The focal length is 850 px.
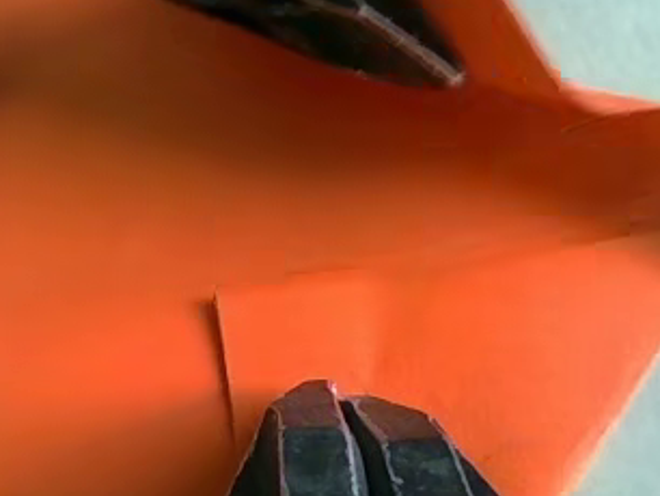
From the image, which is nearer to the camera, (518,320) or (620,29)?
(518,320)

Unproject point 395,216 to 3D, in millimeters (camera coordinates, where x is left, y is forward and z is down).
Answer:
(-9, 121, -4)

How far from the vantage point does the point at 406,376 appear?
0.11 m

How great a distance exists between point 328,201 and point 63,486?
2.09 inches

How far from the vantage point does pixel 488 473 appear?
101 mm

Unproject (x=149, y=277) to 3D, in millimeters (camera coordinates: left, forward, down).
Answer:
(25, 116, 4)

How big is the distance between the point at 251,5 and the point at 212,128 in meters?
0.03

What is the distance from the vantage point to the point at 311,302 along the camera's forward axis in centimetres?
11.3

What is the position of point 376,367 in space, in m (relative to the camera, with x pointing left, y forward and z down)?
(-0.006, 0.108, 0.015)

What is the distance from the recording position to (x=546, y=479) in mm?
102

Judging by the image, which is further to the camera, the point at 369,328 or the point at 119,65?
the point at 119,65

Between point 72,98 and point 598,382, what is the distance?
0.291ft

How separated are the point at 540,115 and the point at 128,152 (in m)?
0.06

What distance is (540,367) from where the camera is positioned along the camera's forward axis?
4.27 inches

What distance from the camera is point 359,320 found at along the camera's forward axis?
0.367 ft

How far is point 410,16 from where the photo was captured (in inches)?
4.23

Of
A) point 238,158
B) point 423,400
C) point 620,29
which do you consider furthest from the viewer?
point 620,29

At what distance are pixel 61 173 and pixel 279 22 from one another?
4.1 cm

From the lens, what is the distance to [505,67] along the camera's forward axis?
4.51 inches

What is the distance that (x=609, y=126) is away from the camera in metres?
0.12

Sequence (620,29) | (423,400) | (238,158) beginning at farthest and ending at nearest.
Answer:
(620,29) > (238,158) > (423,400)
